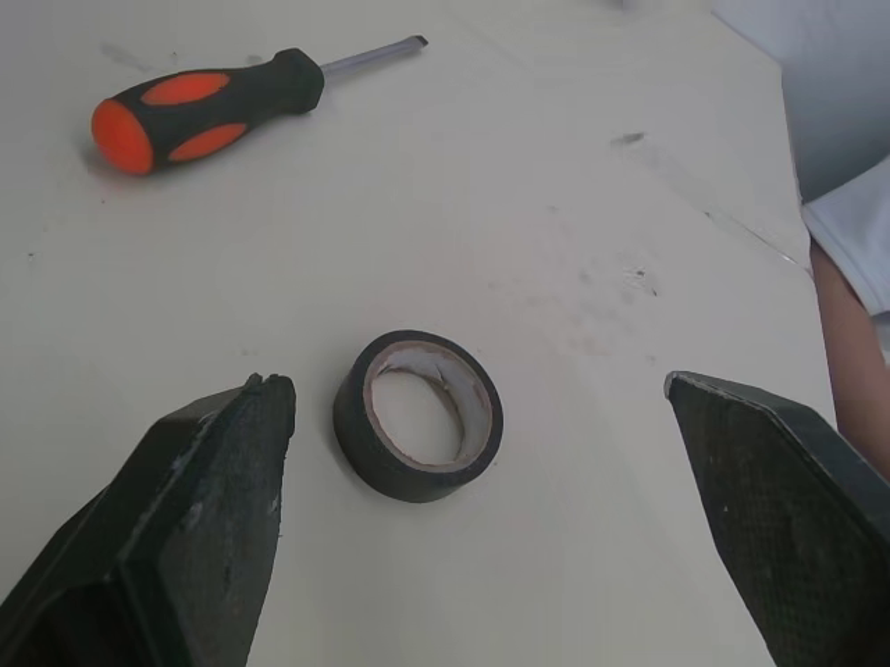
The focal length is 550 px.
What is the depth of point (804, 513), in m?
0.063
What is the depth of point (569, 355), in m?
0.227
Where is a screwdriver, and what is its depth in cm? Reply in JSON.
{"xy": [174, 118], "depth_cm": 17.2}
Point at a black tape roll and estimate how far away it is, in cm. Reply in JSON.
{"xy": [419, 353], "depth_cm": 17.7}
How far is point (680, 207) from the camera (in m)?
0.341
